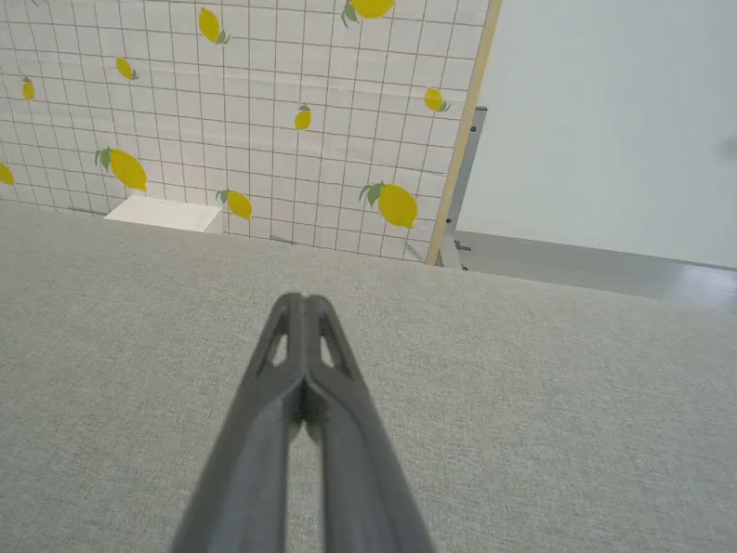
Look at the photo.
In three-dimensional space, how far apart are pixel (665,165) and pixel (718,32), in cm? Just the number.

25.4

Looking at this photo, is pixel (665,165) or pixel (42,95) farther from where the picture was taken?

pixel (665,165)

Give me the range from the camera to pixel (216,409). Measure in cm. Just the number.

26.4

Let me know the depth of pixel (567,506). Measure in cm. Just the number.

26.2

depth check: pixel (718,32) beyond pixel (36,481)?

Yes.

